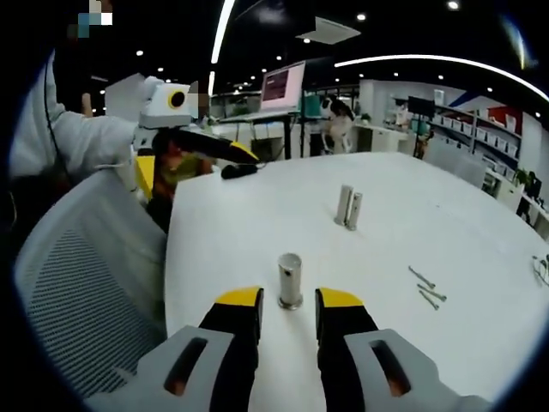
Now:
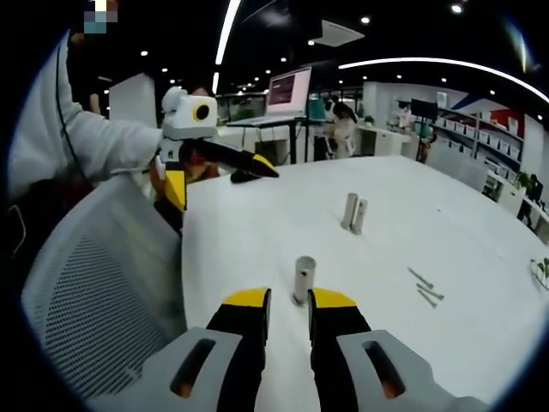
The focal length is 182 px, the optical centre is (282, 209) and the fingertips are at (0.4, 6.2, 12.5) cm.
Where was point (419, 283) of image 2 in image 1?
[420, 283]
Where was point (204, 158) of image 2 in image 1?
[181, 148]
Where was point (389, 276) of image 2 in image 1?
[387, 275]
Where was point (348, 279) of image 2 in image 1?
[344, 277]
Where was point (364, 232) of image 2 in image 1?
[360, 228]
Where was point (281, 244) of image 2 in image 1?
[271, 242]
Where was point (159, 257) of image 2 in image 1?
[145, 254]
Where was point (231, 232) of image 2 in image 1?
[218, 228]
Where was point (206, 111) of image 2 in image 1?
[181, 98]
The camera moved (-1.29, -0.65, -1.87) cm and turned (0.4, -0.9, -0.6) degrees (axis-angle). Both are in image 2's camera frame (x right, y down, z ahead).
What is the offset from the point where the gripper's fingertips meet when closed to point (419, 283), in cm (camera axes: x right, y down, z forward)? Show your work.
Same point in image 1: (420, 283)
Lens distortion: too large to triangulate
Depth by eye ≈ 18.9 cm
Right of the camera ≈ 19.5 cm
Down from the camera ≈ 10.6 cm
Offset = (right, down, depth) - fingertips = (19.5, 10.6, 18.9) - (0.4, 6.2, 12.5) = (19.1, 4.4, 6.4) cm
Is that point where the fingertips would close? no
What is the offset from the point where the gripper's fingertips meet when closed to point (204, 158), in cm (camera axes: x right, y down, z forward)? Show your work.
Same point in image 1: (181, 148)
Lens distortion: too large to triangulate
Depth by eye ≈ 25.2 cm
Right of the camera ≈ -12.0 cm
Down from the camera ≈ -7.8 cm
Offset = (right, down, depth) - fingertips = (-12.0, -7.8, 25.2) - (0.4, 6.2, 12.5) = (-12.4, -14.0, 12.7) cm
Is that point where the fingertips would close? no
